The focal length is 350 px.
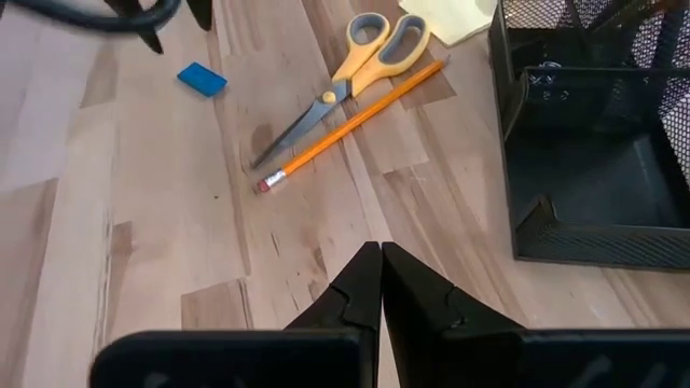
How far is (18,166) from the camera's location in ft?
0.859

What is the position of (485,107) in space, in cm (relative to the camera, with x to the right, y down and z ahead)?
(9.9, -6.6, 25.9)

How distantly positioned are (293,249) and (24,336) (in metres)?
0.158

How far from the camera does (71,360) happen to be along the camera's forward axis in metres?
0.189

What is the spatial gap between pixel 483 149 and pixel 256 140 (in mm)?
162

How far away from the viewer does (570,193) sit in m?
0.216

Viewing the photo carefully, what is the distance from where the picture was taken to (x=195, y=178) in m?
0.245

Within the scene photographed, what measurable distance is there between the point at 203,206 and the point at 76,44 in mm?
250

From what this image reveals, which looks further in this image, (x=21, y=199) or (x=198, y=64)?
(x=198, y=64)

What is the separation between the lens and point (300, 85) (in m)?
0.284

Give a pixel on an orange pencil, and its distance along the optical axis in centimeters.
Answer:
(350, 124), 25.3 centimeters

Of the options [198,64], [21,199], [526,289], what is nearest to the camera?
[526,289]

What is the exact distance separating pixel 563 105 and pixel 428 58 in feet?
0.373

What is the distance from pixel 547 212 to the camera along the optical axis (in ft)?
0.539

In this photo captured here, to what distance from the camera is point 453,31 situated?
30.0cm

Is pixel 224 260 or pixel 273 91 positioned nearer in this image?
pixel 224 260

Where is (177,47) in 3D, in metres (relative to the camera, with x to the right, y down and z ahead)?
(-0.161, -0.137, 0.321)

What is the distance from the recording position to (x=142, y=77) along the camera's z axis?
30.4 cm
